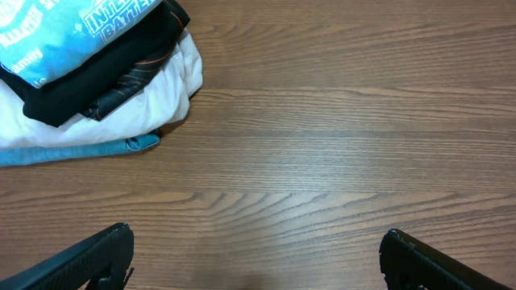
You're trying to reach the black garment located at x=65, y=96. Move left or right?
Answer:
left
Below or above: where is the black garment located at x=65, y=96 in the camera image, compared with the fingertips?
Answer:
above
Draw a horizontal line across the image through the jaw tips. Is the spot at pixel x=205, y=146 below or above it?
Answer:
above
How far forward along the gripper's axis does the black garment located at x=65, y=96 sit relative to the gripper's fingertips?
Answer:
around 21 centimetres
